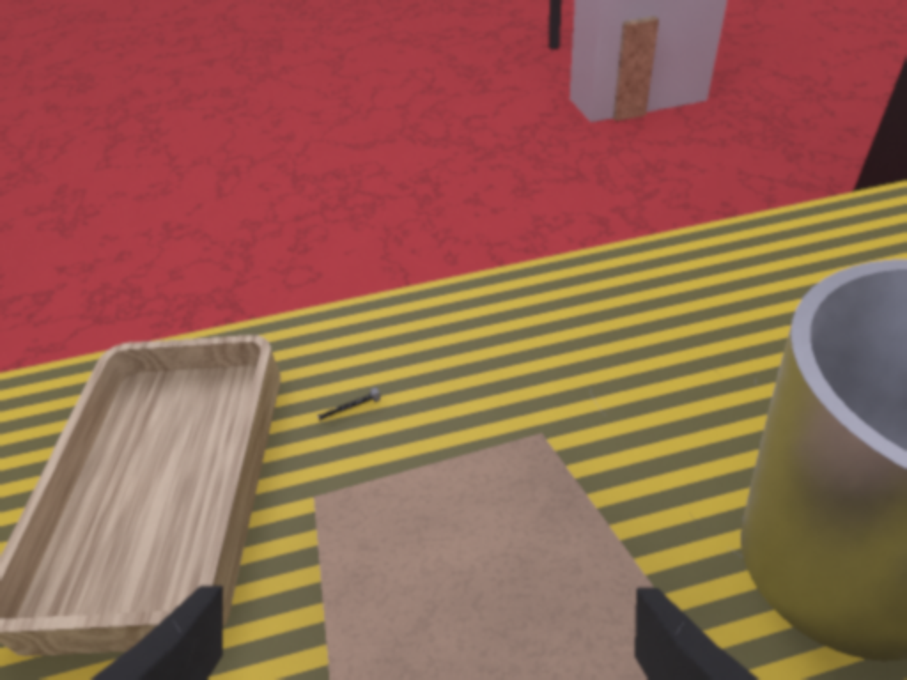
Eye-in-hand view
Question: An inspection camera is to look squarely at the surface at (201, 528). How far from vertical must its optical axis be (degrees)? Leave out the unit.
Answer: 0

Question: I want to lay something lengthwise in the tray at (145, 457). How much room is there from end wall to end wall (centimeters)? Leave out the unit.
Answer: 10.4

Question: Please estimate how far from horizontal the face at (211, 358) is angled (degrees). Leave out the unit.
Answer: 89

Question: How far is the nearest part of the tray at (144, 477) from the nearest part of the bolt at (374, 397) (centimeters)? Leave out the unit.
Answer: 1.7

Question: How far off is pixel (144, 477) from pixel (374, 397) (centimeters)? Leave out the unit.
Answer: 8.3

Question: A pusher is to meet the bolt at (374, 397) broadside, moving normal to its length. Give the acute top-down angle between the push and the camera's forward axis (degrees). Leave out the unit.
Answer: 26

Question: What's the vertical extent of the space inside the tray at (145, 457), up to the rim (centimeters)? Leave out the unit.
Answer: 1.3

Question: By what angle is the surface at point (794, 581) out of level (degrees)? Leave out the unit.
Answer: 84

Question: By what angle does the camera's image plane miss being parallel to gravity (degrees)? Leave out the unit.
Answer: 44

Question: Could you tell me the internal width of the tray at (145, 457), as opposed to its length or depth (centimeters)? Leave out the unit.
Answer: 5.9

